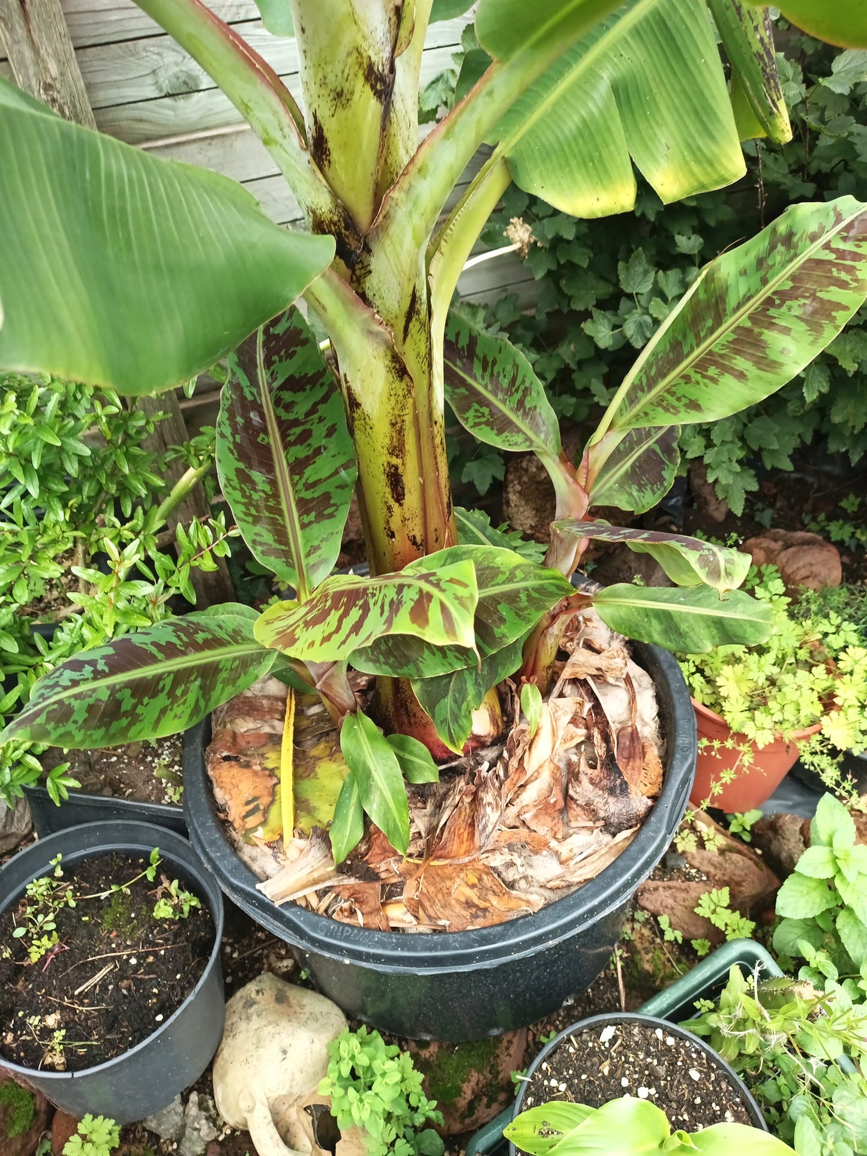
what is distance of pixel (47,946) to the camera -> Approximately 97.4 centimetres
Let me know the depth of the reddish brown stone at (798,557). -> Approximately 135.7 centimetres
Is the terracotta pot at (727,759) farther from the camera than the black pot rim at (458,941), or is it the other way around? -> The terracotta pot
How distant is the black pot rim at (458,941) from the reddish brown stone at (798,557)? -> Approximately 84.3 centimetres
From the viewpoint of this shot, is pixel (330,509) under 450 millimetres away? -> No
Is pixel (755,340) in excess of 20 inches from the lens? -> Yes
